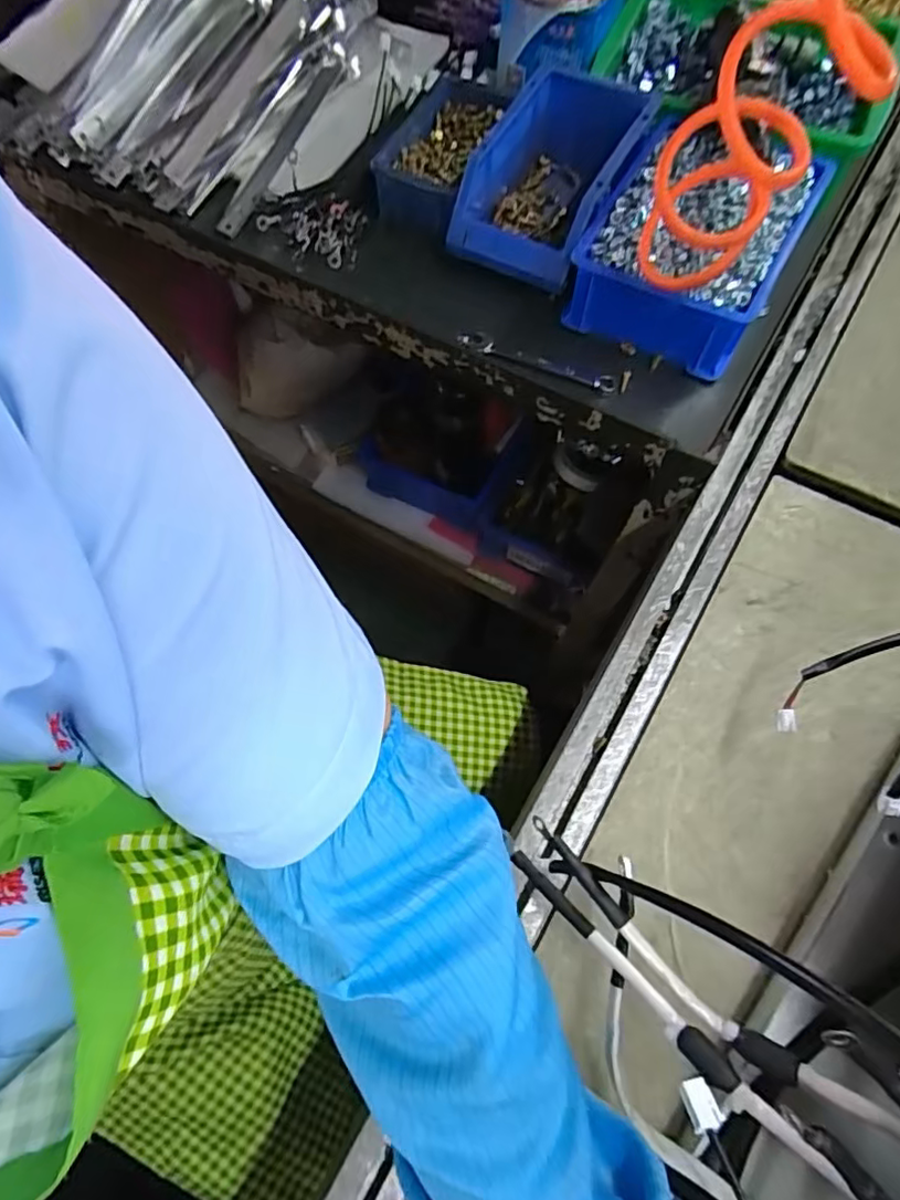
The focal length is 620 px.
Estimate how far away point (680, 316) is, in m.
0.472
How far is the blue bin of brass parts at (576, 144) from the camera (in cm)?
55.0
